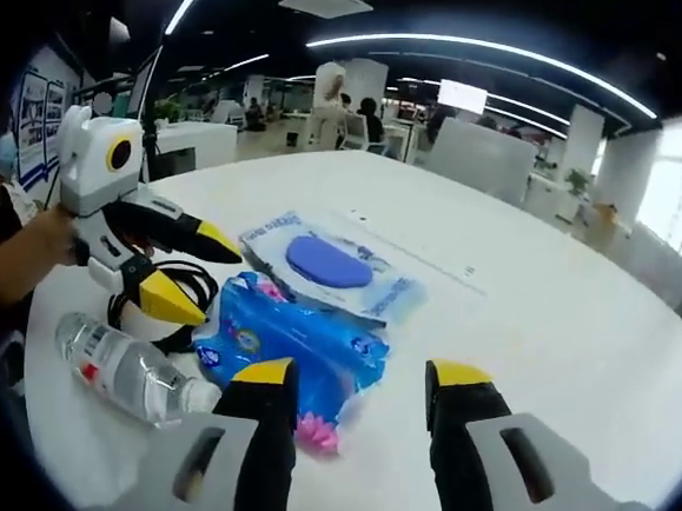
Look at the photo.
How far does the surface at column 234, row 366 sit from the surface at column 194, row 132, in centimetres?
200.6 cm
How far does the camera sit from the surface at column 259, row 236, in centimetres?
29.9 cm
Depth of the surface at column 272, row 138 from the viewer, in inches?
170.5 in
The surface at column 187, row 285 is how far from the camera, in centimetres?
24.1 cm
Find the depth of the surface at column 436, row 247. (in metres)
0.373 m
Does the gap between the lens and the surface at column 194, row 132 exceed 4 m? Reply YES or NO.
NO
